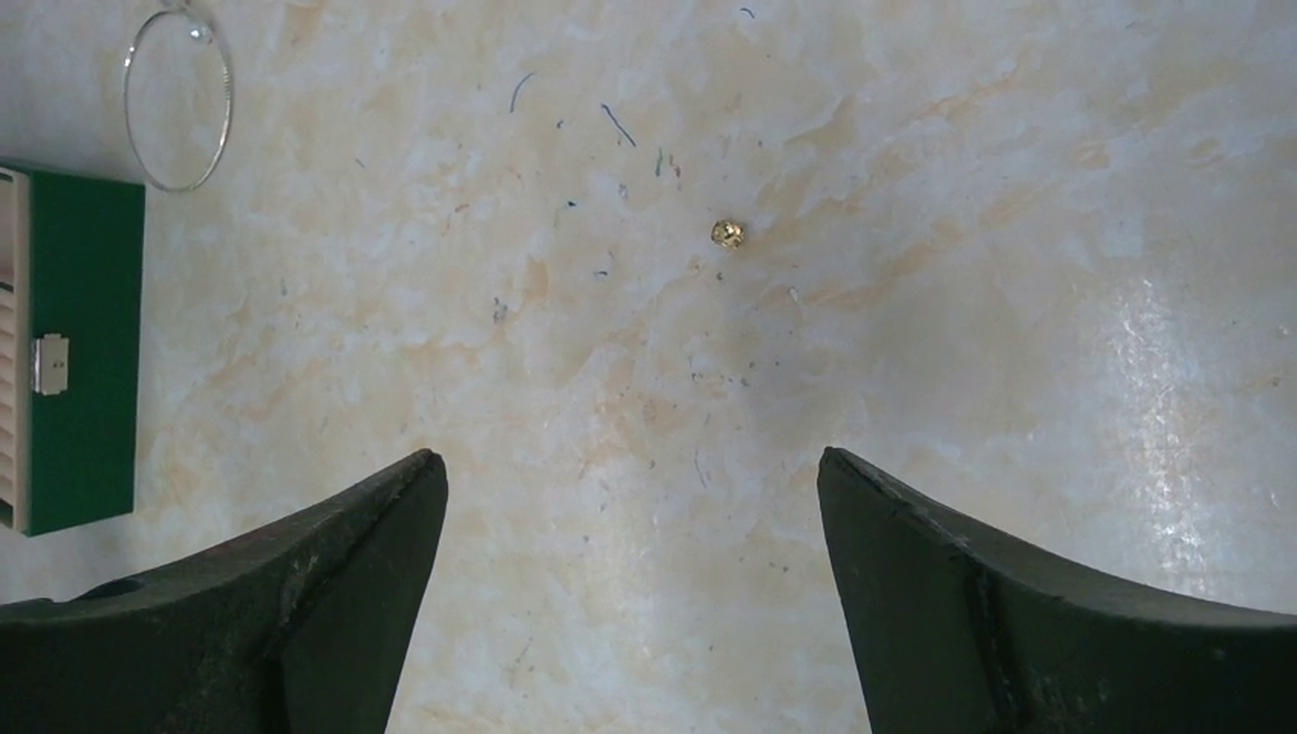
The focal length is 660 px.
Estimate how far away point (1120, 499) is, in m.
0.212
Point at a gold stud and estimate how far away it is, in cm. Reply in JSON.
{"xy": [727, 230], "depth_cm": 25.8}
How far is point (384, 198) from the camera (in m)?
0.338
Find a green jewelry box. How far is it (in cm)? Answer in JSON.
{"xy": [69, 214], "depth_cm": 39.4}
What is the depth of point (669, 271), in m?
0.274
